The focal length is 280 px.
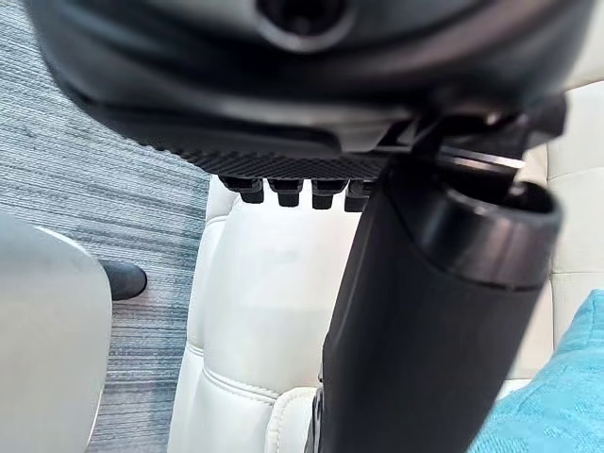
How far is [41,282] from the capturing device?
0.536ft

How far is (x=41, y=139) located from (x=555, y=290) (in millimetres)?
952

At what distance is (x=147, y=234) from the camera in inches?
20.88

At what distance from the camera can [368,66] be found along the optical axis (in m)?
0.039

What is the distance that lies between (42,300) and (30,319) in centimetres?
1.3

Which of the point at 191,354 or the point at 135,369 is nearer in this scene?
the point at 191,354

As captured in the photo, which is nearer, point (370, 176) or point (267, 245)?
point (370, 176)

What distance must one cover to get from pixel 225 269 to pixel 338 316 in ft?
0.861

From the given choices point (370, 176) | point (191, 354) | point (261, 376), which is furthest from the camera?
point (191, 354)

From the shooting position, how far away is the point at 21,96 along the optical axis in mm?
460

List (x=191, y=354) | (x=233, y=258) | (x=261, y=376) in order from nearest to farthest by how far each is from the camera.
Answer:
(x=261, y=376), (x=233, y=258), (x=191, y=354)

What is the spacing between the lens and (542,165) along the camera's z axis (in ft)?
1.663

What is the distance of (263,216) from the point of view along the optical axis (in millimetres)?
281

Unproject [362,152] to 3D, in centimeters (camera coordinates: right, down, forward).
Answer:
(1.0, -1.8, 5.6)

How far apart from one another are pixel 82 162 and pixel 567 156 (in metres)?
0.921

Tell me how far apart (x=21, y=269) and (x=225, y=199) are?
27.2cm

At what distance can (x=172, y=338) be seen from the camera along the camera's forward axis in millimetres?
529

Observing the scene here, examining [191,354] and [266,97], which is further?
[191,354]

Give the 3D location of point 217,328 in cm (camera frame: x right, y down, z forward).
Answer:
(-9.8, 8.9, 28.6)

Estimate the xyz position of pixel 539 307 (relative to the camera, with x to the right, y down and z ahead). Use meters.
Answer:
(0.374, 0.109, 0.465)

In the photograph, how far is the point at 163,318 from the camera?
0.527m

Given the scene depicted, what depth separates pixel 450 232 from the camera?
0.140 ft
